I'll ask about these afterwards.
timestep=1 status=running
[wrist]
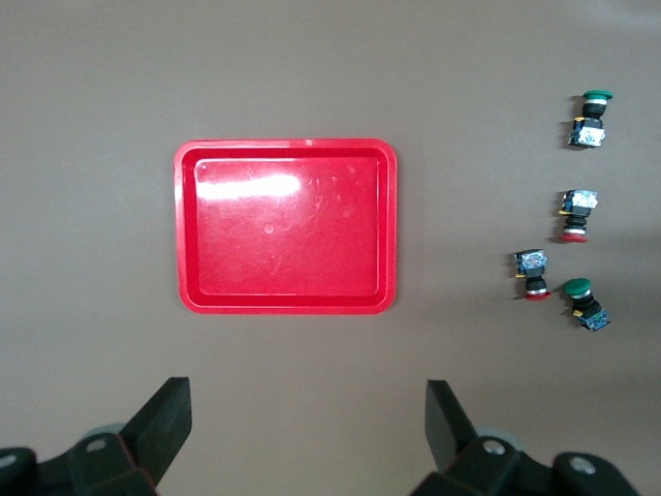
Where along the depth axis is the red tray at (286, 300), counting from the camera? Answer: 633mm
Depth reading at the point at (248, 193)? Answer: 627mm
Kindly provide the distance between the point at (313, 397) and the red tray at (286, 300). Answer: 171mm
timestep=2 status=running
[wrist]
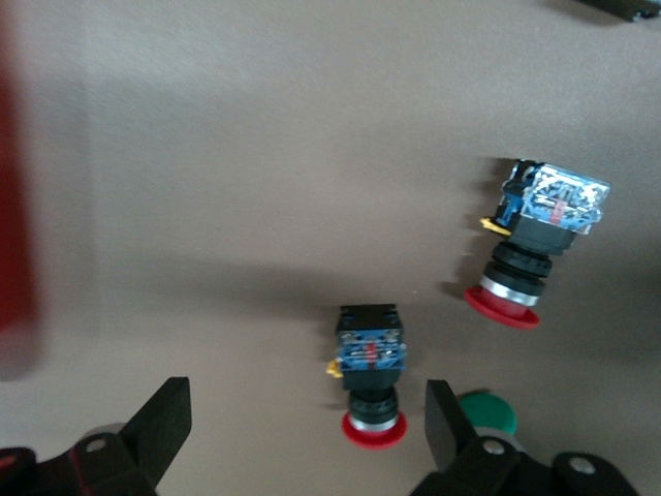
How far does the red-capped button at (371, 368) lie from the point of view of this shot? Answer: 214mm
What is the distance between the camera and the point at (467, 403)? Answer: 243mm
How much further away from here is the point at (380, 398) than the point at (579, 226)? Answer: 42mm
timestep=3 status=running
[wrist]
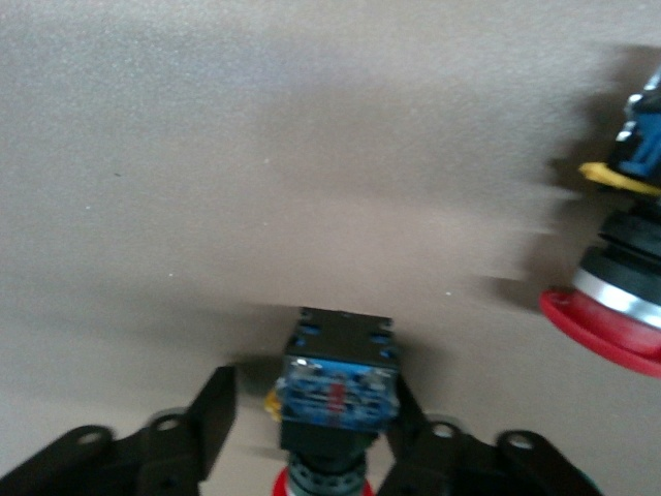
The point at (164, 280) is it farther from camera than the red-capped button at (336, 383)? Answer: yes
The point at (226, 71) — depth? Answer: 113mm
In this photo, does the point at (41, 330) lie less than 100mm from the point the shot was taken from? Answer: no
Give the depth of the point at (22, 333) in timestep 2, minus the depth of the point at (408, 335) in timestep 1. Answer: -401mm
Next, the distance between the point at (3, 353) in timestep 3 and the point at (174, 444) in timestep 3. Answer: 107mm
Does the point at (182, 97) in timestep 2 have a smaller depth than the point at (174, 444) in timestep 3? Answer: no
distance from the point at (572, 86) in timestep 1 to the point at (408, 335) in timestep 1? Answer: 460mm
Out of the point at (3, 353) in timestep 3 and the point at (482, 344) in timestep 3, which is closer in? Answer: the point at (482, 344) in timestep 3
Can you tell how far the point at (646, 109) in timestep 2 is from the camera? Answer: 190mm
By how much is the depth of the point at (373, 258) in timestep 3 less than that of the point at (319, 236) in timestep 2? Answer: 88mm
